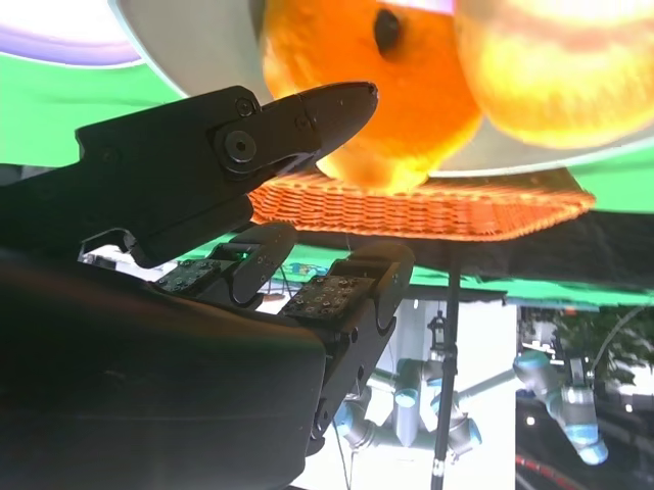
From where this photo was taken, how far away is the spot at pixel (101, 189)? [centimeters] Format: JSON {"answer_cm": 6.6}
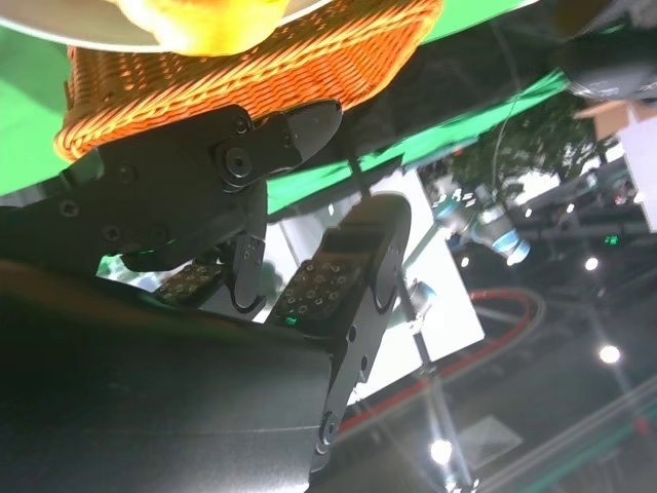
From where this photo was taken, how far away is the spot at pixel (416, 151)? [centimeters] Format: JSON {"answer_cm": 119.5}
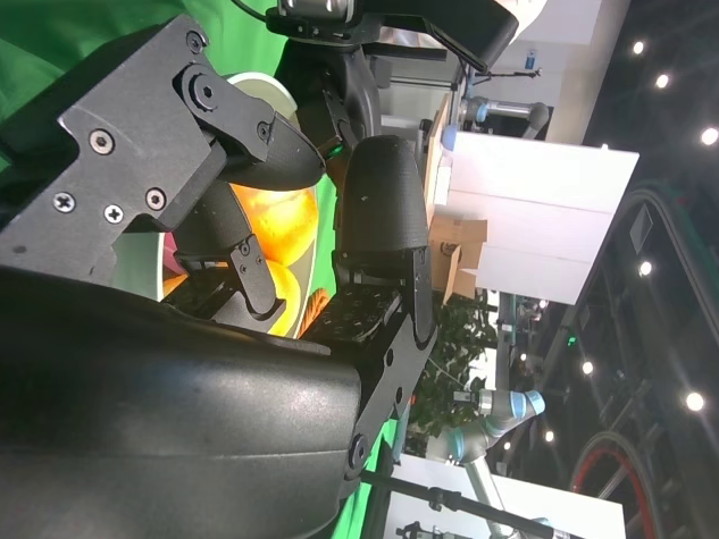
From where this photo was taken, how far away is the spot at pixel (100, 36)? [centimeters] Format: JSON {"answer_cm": 24.4}
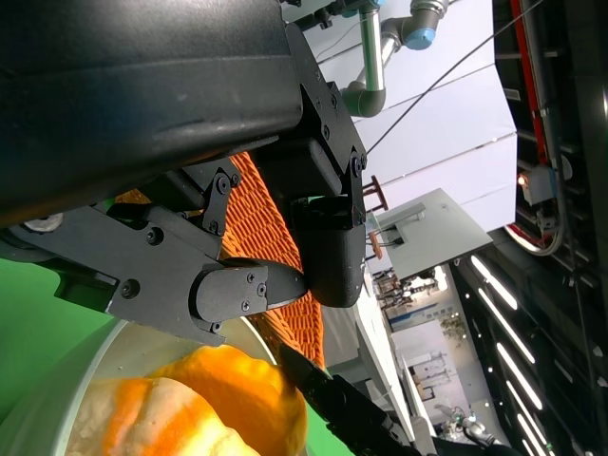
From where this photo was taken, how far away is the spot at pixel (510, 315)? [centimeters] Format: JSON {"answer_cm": 477.5}
